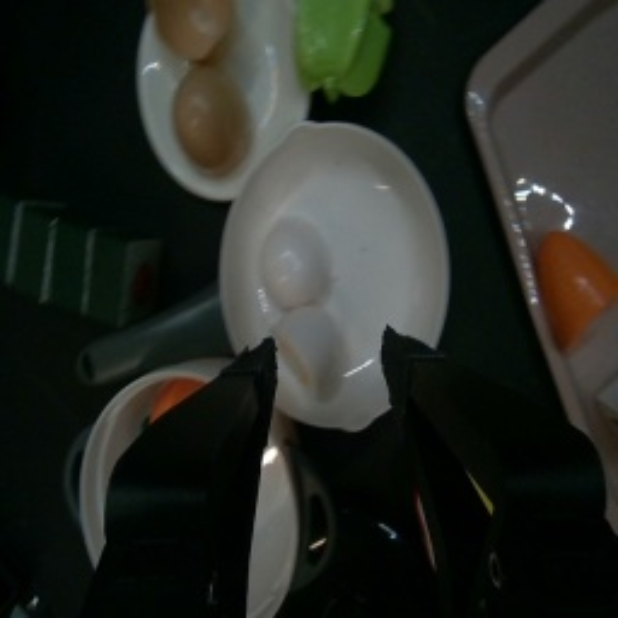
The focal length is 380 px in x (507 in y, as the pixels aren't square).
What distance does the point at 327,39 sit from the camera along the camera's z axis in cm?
20.7

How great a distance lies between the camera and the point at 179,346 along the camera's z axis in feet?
0.768

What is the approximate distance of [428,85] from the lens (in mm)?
225

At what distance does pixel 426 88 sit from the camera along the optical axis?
225 millimetres

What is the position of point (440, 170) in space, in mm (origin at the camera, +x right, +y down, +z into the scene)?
(80, -63, 228)

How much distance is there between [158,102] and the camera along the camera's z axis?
24.9cm

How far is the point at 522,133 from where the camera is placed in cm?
21.8

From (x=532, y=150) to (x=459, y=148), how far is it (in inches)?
1.58

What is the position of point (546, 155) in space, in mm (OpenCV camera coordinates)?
(138, -67, 217)

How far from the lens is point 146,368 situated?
9.36 inches

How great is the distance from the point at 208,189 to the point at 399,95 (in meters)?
0.126

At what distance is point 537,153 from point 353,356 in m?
0.138

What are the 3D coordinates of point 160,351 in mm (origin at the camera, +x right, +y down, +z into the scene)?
(-92, 19, 235)

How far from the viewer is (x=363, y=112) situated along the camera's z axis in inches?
9.13

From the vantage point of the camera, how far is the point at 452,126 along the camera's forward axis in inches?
8.84

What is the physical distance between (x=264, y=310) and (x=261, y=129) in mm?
85
